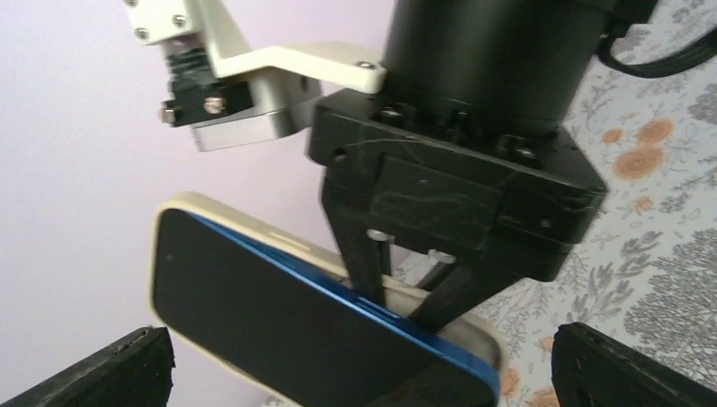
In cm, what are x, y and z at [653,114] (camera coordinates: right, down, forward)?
(29.2, -8.8, 40.6)

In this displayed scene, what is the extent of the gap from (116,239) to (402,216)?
0.40m

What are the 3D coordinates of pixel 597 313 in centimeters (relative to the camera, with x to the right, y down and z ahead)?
(18.0, 8.3, 31.1)

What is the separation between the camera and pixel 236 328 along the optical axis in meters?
0.17

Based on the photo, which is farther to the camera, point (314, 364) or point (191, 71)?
point (314, 364)

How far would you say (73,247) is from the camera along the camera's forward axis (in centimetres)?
39.9

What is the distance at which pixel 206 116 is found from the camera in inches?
5.25

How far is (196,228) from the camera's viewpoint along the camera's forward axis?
0.523 ft

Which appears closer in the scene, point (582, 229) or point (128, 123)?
point (582, 229)

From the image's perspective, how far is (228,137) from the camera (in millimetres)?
138

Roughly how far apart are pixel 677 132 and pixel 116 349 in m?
0.46

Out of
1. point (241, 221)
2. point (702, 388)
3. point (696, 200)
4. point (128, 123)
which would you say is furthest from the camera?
point (128, 123)

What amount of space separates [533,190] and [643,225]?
1.034 ft

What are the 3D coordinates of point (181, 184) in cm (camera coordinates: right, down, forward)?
(-18.2, -1.9, 41.6)

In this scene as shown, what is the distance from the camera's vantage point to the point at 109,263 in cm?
41.5

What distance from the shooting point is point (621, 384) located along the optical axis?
0.07m

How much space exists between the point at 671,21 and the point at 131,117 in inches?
23.97

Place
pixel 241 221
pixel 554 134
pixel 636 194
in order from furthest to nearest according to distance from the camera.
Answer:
pixel 636 194 → pixel 241 221 → pixel 554 134

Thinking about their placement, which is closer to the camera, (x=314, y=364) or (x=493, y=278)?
(x=493, y=278)

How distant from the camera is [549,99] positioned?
0.337 feet

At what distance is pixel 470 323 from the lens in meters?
0.15

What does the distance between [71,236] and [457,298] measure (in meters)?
0.41

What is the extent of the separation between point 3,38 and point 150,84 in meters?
0.11
